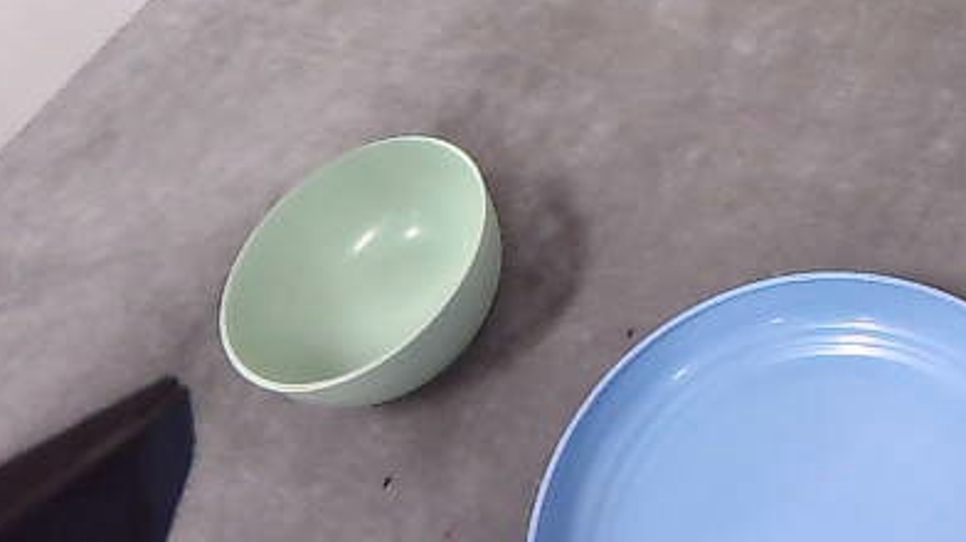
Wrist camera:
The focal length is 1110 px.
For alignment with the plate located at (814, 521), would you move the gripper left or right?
Right

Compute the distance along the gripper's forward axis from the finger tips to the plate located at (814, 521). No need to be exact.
Approximately 21 centimetres

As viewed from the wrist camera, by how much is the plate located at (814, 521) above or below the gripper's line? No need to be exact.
Down: 19 centimetres

